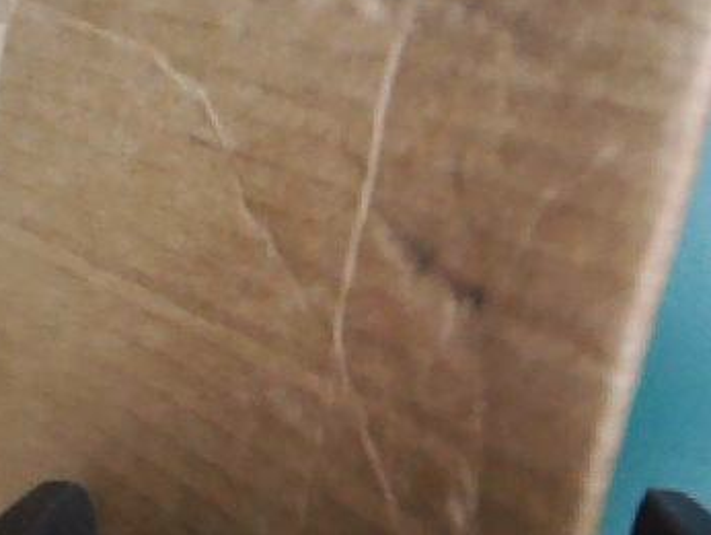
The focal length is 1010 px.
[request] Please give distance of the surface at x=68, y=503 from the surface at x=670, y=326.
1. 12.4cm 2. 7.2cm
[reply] 1
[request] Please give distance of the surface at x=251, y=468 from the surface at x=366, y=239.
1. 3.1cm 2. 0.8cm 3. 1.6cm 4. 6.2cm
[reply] 1
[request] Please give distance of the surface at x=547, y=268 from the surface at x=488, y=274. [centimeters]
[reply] 0.6cm
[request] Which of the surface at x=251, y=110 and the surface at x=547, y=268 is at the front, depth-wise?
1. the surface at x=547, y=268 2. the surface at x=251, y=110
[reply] 1
